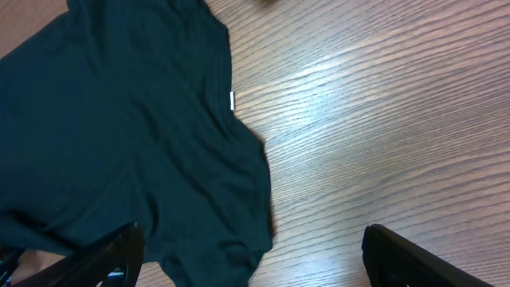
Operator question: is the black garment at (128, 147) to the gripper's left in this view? yes
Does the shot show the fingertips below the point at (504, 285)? no
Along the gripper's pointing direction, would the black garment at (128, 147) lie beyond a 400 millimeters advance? no
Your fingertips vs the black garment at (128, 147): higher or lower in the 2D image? lower
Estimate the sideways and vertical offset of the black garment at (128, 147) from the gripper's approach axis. left 208 millimeters / down 113 millimeters
